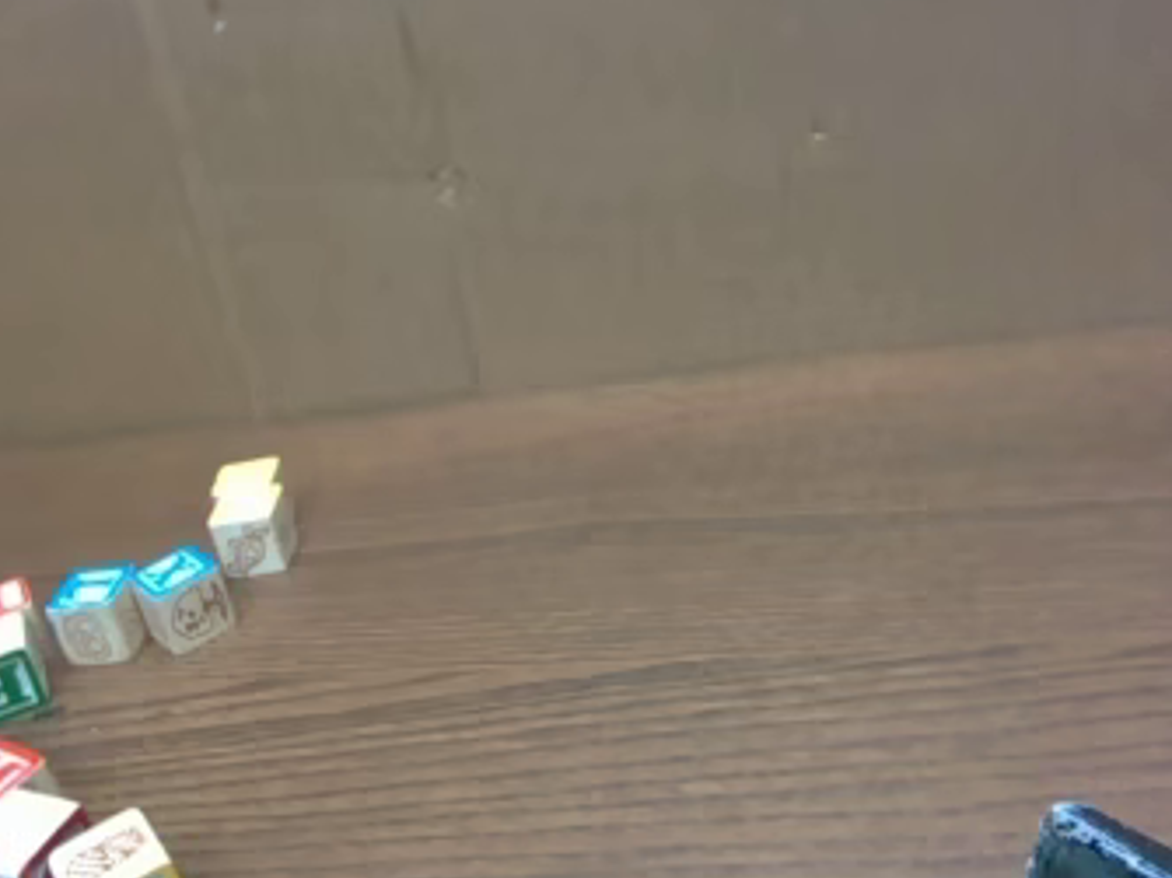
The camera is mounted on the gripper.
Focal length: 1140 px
Estimate the camera's range to the pale block at (x=187, y=610). (in m)
Answer: 0.470
0.015 meters of clearance, enough for the pale block at (x=187, y=610)? Yes or no?
Answer: no
